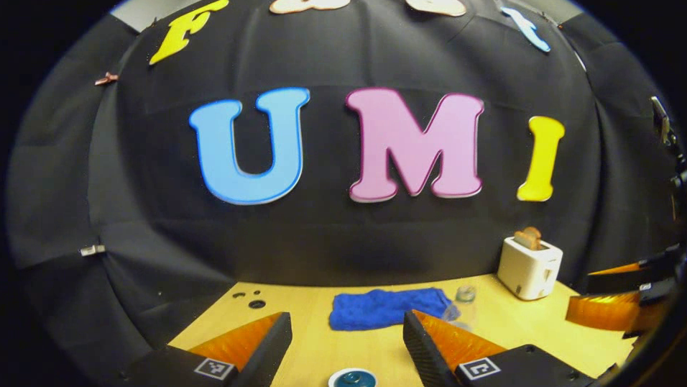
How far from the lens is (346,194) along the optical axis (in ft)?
1.870

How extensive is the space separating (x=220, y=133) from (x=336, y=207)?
0.378 metres

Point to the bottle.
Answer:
(464, 300)

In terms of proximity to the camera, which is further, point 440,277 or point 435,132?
point 440,277

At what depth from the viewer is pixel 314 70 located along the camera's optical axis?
48.4cm

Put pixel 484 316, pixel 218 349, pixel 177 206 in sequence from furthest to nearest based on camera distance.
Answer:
pixel 177 206, pixel 484 316, pixel 218 349

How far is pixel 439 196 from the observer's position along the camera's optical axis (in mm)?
559

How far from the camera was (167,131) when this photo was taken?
1.649ft

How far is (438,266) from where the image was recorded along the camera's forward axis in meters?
0.636

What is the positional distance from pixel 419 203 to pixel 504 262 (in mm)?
394

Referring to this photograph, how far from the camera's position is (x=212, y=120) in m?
0.500

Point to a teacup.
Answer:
(352, 383)

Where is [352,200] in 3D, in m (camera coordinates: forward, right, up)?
(0.573, 0.023, -0.019)

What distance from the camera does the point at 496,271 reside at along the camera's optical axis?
0.642 m

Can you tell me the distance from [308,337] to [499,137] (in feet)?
2.515

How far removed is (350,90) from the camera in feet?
1.627

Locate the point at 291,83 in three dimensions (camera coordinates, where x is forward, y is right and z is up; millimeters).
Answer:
(492, -126, 309)

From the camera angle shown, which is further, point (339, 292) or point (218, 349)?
point (339, 292)

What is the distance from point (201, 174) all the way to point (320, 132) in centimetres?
35.1
